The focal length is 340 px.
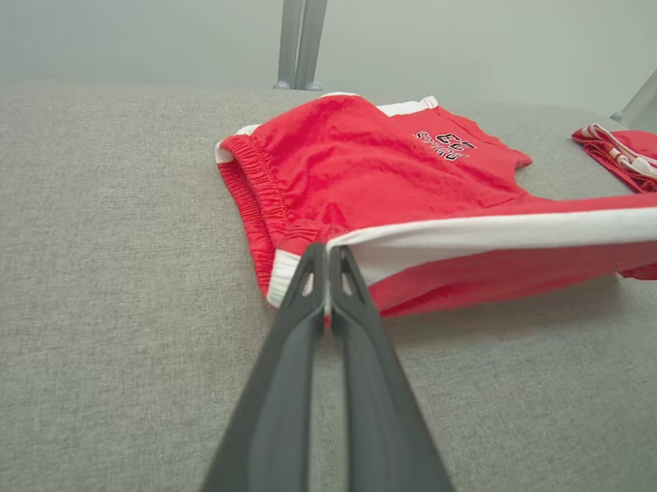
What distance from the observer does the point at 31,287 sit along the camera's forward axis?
175mm

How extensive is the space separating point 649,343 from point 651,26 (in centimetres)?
94.8

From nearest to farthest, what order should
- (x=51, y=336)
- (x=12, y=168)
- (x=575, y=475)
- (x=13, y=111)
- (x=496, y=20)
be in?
1. (x=51, y=336)
2. (x=575, y=475)
3. (x=12, y=168)
4. (x=13, y=111)
5. (x=496, y=20)

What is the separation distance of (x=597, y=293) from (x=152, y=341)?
31.2 centimetres

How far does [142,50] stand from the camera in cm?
55.0

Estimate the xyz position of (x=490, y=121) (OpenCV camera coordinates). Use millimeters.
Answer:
(203, -157, 421)

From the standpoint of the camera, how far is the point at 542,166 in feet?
1.20

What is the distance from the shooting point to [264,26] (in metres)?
0.57

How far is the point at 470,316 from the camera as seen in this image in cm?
22.2

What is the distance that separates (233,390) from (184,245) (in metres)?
0.10

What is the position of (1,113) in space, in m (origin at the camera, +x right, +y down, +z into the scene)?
(-0.282, -0.114, 0.264)

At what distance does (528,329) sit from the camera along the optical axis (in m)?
0.23

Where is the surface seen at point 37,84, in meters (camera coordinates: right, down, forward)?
(-0.285, -0.159, 0.303)

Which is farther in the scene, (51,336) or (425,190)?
(425,190)

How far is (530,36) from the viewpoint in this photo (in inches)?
28.05

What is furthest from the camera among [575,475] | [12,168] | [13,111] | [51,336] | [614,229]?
[13,111]

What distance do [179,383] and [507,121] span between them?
470mm

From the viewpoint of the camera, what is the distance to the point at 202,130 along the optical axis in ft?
0.95

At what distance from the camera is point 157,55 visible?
0.56 m

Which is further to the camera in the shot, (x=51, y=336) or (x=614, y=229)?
(x=51, y=336)

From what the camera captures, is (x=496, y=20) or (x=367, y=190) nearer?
(x=367, y=190)

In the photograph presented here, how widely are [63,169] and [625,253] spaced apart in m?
0.33

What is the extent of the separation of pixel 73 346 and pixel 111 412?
4.1 centimetres
